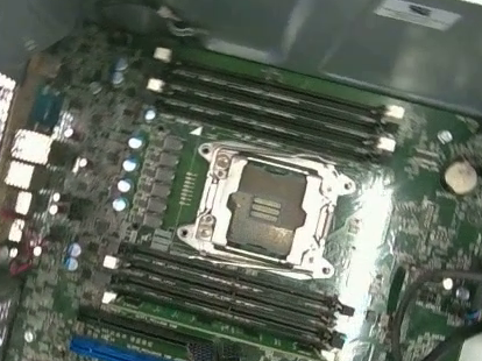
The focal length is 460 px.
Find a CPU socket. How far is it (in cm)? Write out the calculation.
Position in the image: (266, 213)
Opposite edges: (202, 194), (329, 226)
Apparent size = √((329 - 202)² + (226 - 194)²) = 131 px
Real size ≈ 8.4 cm
Distance from the camera = focal length × real size / apparent size = 460 × 8.4 / 131 = 29.5 cm
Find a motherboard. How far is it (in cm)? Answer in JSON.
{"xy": [203, 196], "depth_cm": 29.8}
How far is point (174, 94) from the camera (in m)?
0.300
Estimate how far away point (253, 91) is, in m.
0.299
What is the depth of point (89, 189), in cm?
30.5
